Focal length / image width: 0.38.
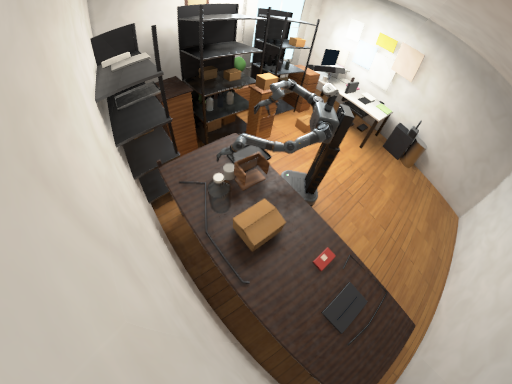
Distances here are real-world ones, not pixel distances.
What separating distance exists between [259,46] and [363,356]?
3943 mm

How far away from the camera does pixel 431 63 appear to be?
1.895m

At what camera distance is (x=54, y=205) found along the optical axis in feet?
0.624

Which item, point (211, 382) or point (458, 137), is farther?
point (458, 137)

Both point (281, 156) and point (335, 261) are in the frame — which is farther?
point (281, 156)

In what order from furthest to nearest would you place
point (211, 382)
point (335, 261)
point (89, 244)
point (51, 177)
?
1. point (335, 261)
2. point (211, 382)
3. point (89, 244)
4. point (51, 177)

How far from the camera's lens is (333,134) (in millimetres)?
1407

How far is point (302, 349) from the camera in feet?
2.833

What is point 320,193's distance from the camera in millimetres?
2489

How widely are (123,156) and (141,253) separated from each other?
4.282ft

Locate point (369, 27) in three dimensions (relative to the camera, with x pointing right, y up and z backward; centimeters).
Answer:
(233.4, 338.2, -242.9)

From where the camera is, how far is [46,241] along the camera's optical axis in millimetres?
138

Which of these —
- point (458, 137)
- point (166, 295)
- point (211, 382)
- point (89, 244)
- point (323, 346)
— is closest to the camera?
point (89, 244)

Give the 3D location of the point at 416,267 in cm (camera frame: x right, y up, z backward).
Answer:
(232.6, -109.4, -195.6)

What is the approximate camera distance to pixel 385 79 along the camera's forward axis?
2870 mm

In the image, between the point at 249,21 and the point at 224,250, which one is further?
the point at 249,21

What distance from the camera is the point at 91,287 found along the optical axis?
0.642 ft

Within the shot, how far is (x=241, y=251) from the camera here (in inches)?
47.07

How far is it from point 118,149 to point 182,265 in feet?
4.049

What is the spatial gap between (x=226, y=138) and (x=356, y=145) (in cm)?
265.0

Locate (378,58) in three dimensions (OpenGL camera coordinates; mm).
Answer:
(2511, 2737, -2712)

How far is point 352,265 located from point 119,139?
203.0 centimetres

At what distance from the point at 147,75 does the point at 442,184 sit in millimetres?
5180
